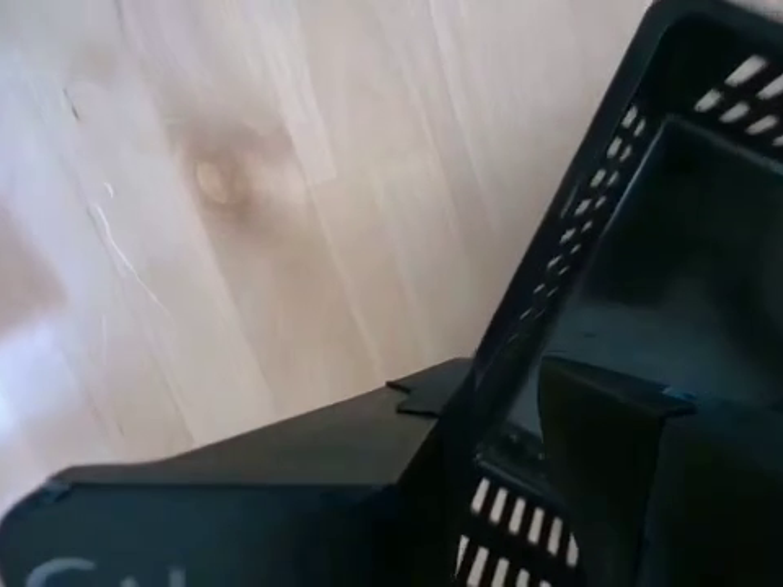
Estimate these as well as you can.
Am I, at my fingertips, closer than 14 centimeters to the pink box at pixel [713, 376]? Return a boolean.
no pink box visible
Give the pixel coordinates of a black basket.
[777, 279]
